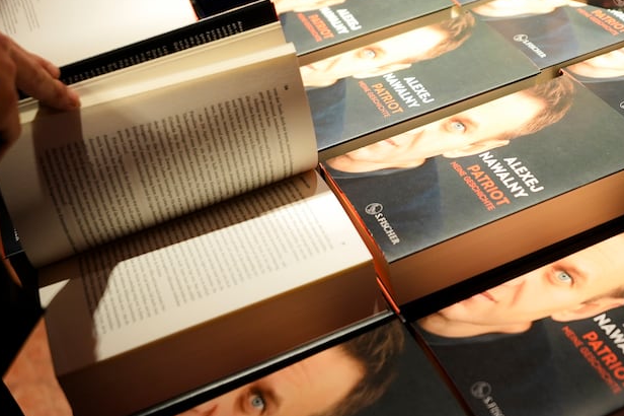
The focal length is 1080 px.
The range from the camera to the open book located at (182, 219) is 28.6 in.
